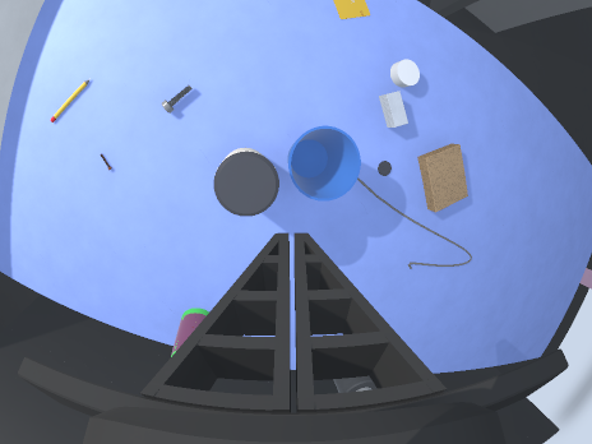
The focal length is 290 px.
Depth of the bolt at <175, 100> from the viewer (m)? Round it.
approx. 0.35 m
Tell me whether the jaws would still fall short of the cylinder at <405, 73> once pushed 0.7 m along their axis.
nope
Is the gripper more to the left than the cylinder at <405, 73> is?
yep
